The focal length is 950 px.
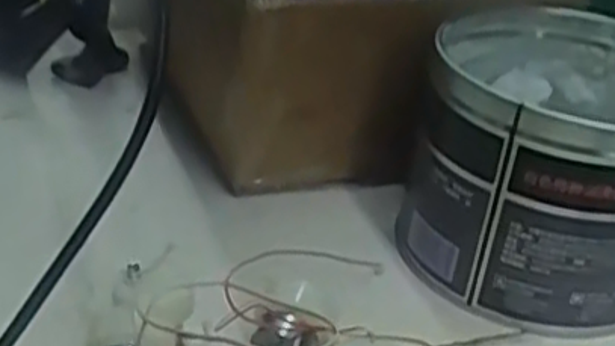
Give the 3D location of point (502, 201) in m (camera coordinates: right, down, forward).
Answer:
(0.080, 0.012, 0.390)

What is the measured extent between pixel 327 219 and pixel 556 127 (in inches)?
5.17

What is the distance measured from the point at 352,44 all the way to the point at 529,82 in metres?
0.094

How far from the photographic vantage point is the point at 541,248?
39.1 cm

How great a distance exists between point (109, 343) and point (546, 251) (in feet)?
0.588

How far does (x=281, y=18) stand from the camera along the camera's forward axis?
422mm

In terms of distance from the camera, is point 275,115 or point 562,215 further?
point 275,115

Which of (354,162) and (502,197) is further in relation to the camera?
(354,162)

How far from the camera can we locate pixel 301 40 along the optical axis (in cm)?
43.5

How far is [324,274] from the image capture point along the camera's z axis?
1.303ft

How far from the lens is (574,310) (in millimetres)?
404

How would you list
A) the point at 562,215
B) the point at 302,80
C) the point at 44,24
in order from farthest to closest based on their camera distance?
the point at 44,24 > the point at 302,80 > the point at 562,215

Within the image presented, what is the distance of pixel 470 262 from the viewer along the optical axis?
0.408 meters

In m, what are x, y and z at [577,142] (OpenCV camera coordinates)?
(0.108, -0.012, 0.382)

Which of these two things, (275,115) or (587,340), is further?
(275,115)

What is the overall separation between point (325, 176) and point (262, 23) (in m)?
0.093

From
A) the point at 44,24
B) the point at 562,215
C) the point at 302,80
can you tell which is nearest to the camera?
the point at 562,215

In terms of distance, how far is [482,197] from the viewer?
392mm

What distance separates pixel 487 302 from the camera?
413 millimetres

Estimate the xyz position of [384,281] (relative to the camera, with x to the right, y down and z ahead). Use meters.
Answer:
(0.035, 0.049, 0.427)

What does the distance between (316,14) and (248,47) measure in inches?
1.38

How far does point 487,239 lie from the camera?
1.312ft
